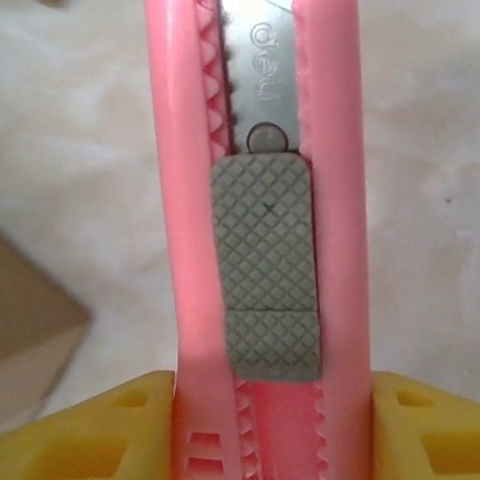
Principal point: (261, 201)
What are the coordinates, in cm, of the grey slider in a camera-centered frame with axes x right, y down, z forward?
=> (0.0, 0.0, 6.9)
